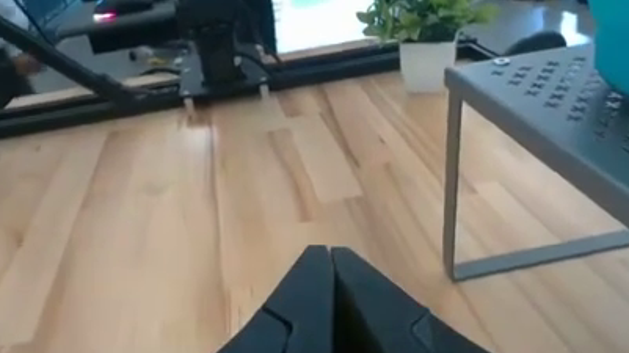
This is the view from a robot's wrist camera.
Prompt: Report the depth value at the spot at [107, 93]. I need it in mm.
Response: 697 millimeters.

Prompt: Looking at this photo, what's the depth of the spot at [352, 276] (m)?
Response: 0.090 meters.

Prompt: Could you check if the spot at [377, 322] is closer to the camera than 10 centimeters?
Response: Yes.

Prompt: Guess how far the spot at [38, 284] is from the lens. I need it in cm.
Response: 40.4 centimeters.

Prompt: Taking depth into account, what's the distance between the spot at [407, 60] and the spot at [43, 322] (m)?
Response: 0.483 meters.

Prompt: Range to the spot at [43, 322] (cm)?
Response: 36.5 centimeters.

